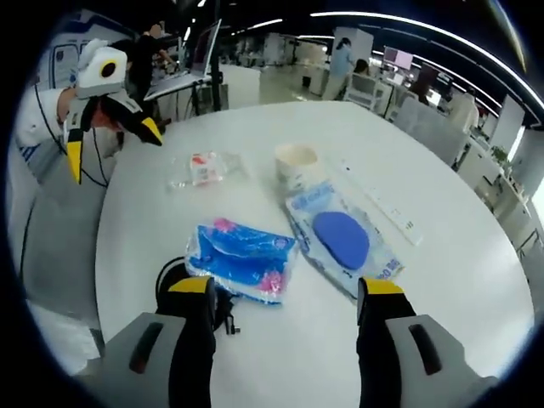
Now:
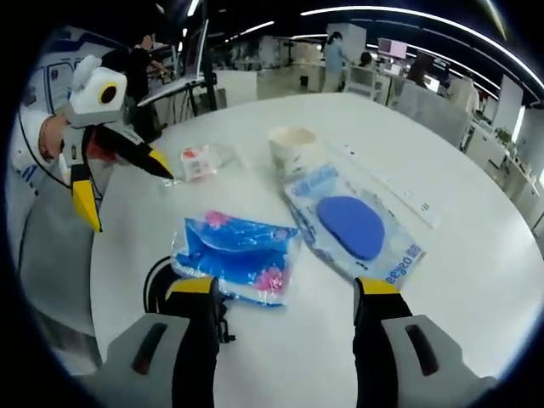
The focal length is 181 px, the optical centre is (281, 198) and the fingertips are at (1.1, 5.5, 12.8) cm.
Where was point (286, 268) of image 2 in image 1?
[285, 273]
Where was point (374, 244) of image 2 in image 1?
[359, 256]
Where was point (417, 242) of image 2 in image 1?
[398, 257]
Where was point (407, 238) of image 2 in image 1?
[389, 254]
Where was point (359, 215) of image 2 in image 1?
[349, 230]
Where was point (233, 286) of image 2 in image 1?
[239, 286]
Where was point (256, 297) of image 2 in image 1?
[259, 295]
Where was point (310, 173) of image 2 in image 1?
[309, 189]
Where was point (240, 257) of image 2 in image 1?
[247, 262]
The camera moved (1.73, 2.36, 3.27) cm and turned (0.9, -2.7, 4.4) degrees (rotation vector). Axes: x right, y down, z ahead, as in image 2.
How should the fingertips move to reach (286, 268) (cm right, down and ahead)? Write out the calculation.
Match in image 1: (285, 273)
Lens distortion: small
Corrected for the turn = (285, 273) rotated by (-0.9, 2.7, -4.4) degrees = (300, 276)
Parallax in x = 300 - 286 = 14 px
Pixels from centre = 300 - 281 = 19 px
Depth = (focal length * move right - pixels from centre * move ahead) / parallax = (181 * 1.73 - 19 * 3.27) / 14 = (313.13 - 62.13) / 14 = 251 / 14 = 17.9 cm
Right of the camera: about 0.6 cm
Down from the camera: about 7.4 cm
Offset = (right, down, depth) - fingertips = (0.6, 7.4, 17.9) - (1.1, 5.5, 12.8) = (-0.5, 1.9, 5.1) cm
Between the fingers? no
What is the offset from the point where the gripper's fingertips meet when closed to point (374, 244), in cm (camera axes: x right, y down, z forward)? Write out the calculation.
Match in image 1: (359, 256)
Lens distortion: too large to triangulate
Depth by eye: about 20.2 cm
Right of the camera: about 11.8 cm
Down from the camera: about 5.8 cm
Offset = (right, down, depth) - fingertips = (11.8, 5.8, 20.2) - (1.1, 5.5, 12.8) = (10.7, 0.3, 7.4) cm
Between the fingers? no
